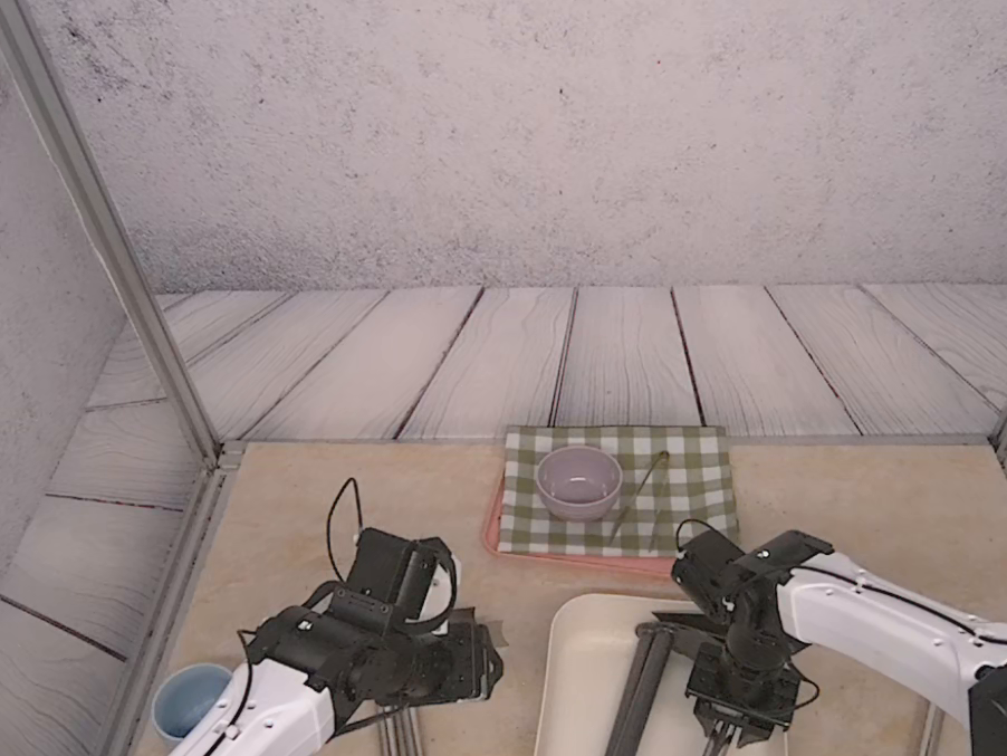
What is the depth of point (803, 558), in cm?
66.8
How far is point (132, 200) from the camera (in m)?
0.987
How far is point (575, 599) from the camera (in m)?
0.965
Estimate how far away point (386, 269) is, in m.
1.067
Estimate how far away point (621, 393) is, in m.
1.212
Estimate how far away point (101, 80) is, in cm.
88.1
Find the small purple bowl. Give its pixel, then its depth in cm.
(577, 482), 114.0 cm
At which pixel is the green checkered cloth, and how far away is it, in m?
(655, 463), 1.195 m
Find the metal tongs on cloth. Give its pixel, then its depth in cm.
(661, 460), 120.0 cm
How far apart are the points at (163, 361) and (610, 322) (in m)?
0.598
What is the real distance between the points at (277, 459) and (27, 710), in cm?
48.6
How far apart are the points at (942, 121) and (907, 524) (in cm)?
50.4
